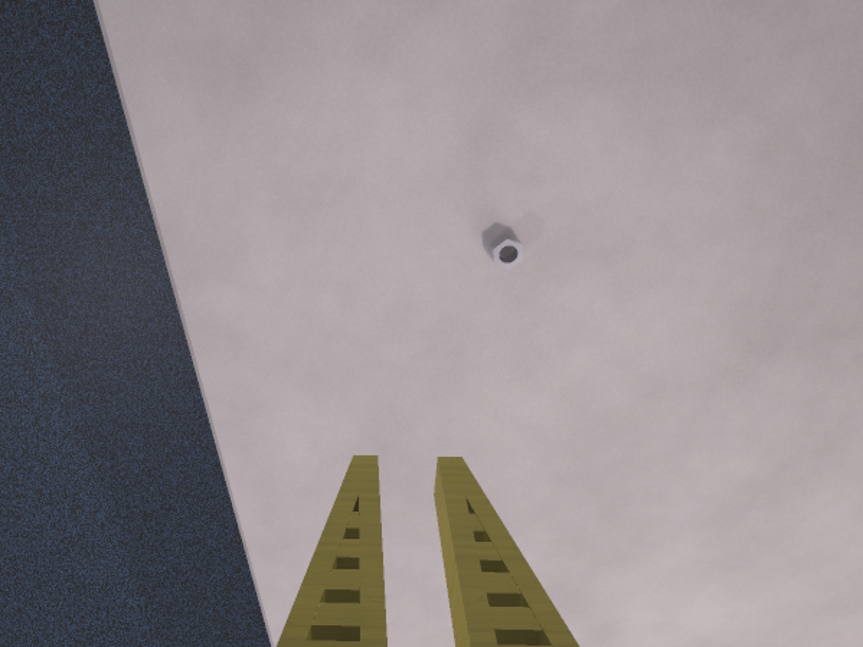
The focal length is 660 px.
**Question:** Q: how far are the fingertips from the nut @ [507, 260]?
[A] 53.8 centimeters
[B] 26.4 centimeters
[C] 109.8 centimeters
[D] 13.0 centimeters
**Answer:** D

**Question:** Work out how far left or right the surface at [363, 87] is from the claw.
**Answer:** left 0.6 centimeters

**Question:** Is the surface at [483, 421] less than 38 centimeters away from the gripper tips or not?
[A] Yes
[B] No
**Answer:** A

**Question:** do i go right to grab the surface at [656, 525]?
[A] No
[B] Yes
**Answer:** B

